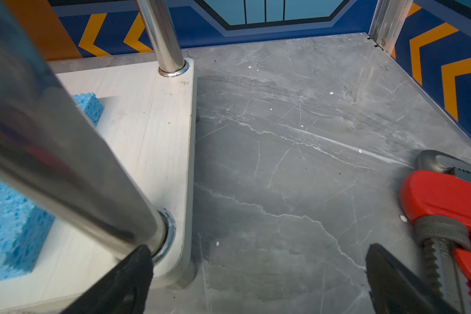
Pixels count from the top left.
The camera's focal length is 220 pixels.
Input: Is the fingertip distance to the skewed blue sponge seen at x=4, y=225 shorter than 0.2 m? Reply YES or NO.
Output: YES
